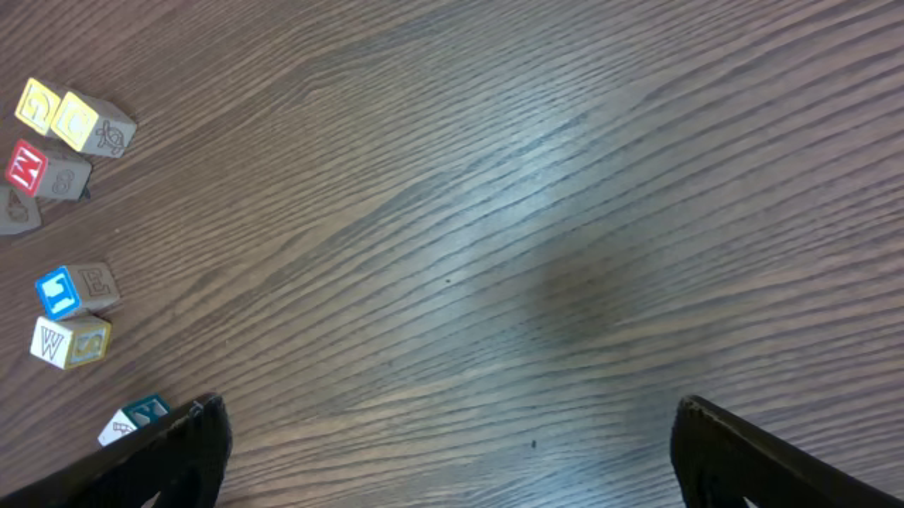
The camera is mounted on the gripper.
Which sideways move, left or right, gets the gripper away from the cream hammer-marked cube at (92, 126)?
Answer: Right.
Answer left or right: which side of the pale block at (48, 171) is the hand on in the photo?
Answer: Right.
